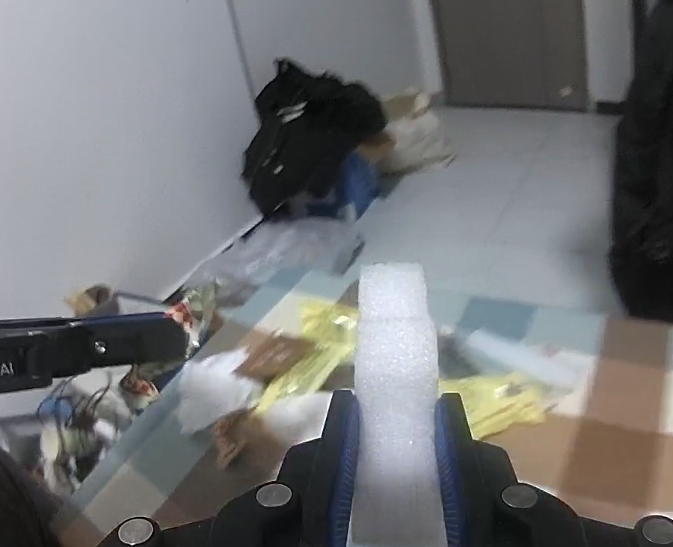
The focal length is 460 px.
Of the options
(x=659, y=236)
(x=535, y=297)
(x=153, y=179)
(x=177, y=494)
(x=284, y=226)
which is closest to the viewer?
(x=177, y=494)

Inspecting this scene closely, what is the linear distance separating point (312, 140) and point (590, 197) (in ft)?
2.967

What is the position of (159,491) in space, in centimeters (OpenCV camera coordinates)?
(-14.4, 16.7, 31.5)

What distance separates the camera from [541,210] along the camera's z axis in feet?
4.340

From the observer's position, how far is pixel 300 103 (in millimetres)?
1342

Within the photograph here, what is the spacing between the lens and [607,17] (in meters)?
1.722

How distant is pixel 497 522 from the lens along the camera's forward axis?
0.224ft

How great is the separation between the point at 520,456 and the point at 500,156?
1679 mm

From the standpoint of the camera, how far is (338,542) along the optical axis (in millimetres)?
72

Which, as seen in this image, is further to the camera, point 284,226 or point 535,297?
point 284,226

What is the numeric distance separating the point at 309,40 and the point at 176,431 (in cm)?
158.1

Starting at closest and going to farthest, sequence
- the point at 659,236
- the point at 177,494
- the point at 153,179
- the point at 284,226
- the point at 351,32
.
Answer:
1. the point at 177,494
2. the point at 659,236
3. the point at 153,179
4. the point at 284,226
5. the point at 351,32

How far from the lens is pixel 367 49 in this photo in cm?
192.0

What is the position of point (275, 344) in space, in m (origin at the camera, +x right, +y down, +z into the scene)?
(-0.056, 0.063, 0.411)

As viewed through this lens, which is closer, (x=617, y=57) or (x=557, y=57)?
(x=617, y=57)

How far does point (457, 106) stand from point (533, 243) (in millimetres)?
1535

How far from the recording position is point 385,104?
1.708 metres

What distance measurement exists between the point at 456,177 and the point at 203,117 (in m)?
0.934

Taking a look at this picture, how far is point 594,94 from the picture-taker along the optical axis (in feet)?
6.572

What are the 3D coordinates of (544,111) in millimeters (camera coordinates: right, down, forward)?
(1079, -878, 2169)

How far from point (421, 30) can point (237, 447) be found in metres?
2.496

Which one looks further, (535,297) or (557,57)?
(557,57)

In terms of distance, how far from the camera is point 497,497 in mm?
71
